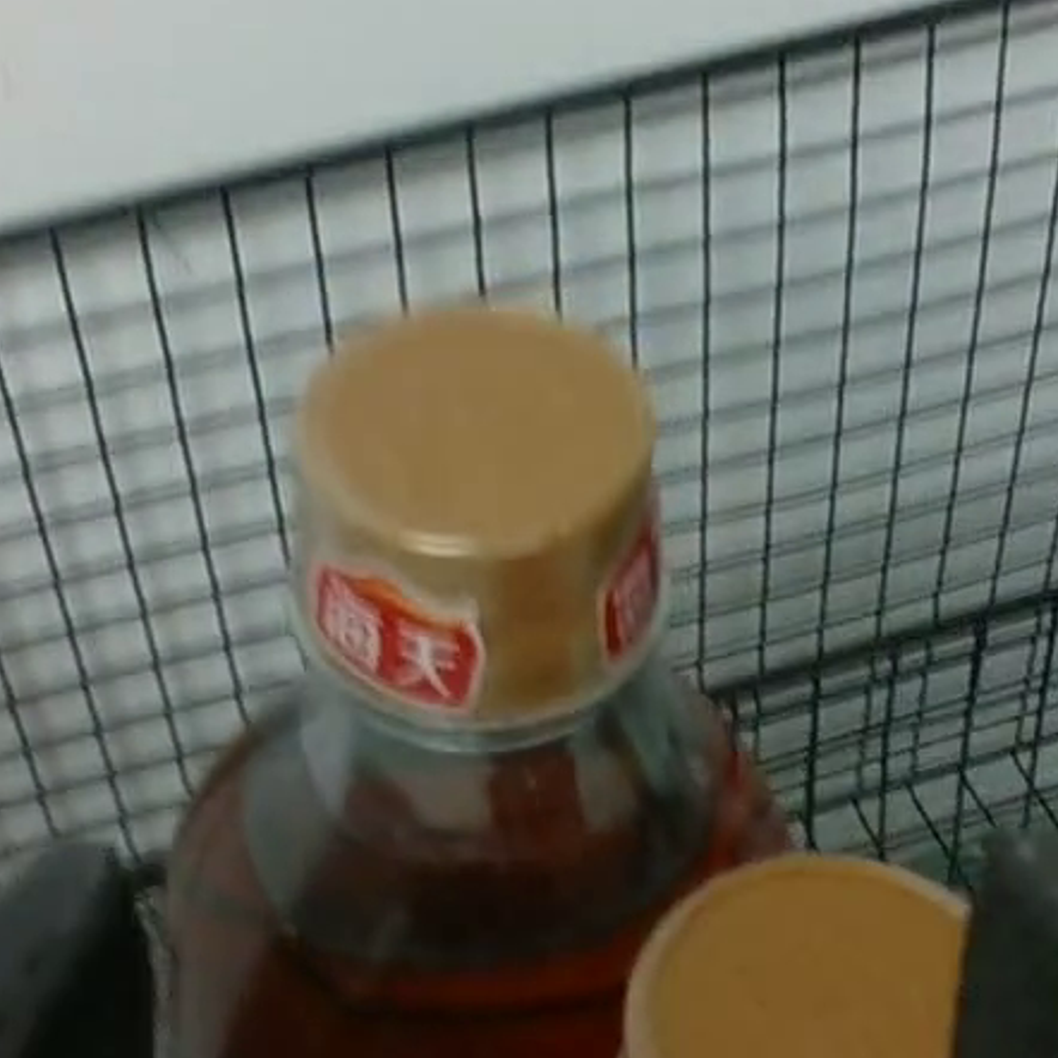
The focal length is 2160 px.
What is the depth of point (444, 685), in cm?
19.7
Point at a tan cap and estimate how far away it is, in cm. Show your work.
Pixel: (470, 422)
Opposite edges: (475, 307), (482, 725)
Size in pixels = sqrt((482 - 475)^2 + (725 - 307)^2) = 418 px
True size: about 3.9 cm
Distance from the camera = focal length * true size / size in pixels = 2160 * 3.9 / 418 = 20.2 cm
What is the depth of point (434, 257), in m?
0.35
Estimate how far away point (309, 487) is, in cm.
19.1
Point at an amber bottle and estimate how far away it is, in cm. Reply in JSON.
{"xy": [451, 829], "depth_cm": 21.3}
